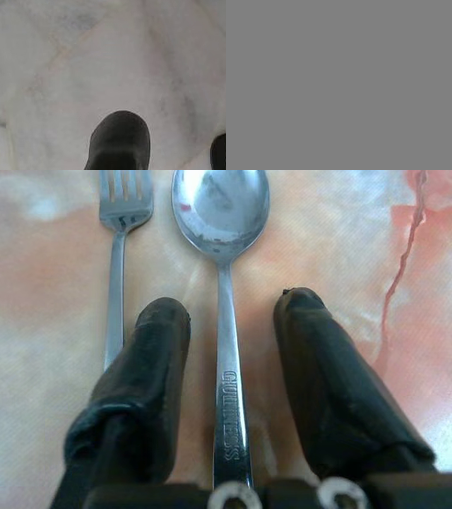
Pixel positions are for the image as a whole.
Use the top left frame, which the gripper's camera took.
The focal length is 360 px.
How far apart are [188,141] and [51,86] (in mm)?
259

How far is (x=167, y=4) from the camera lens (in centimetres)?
62.6

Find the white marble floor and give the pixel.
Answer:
(11, 35)

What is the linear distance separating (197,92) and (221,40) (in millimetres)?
96

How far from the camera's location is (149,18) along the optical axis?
631mm

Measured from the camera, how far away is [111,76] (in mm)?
638

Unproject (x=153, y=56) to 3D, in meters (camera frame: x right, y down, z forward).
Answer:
(0.070, -0.049, 0.623)

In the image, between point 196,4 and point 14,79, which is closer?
point 196,4

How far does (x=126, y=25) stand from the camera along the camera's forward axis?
0.64 m

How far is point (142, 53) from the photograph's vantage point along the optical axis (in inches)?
24.73

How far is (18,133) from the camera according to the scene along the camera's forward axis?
672 mm

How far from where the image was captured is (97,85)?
0.64 m

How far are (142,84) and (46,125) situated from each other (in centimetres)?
18.7

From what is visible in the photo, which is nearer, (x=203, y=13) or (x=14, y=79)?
(x=203, y=13)

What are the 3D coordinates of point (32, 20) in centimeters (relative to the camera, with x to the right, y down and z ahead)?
(-13.9, -11.3, 68.2)

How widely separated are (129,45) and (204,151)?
0.22m

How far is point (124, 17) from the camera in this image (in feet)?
2.11
